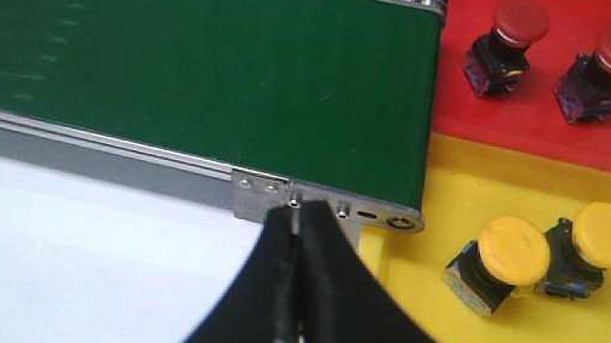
- left or right from the fingertips to the red button near column 521, row 18: right
- the yellow button near column 607, row 236 left-right relation to gripper: right
- the yellow button near column 607, row 236 distance along gripper axis: 182 mm
- the red button near column 521, row 18 along-axis offset from fingertips: 303 mm
